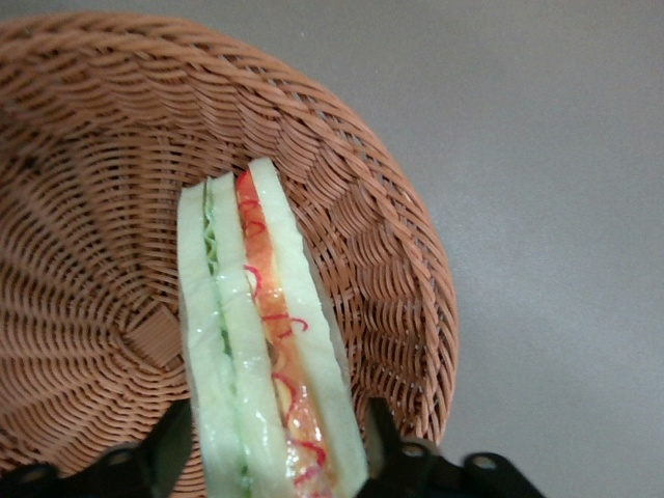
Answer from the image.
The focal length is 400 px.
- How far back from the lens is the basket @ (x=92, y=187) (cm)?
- 20.2 cm
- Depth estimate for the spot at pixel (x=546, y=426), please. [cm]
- 26.1 cm
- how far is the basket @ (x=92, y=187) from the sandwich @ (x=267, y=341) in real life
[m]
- 0.133 m
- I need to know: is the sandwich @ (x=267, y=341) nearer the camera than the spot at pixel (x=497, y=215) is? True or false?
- true
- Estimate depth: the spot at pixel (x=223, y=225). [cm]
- 16.8 cm
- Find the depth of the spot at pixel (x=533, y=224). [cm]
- 23.6 cm
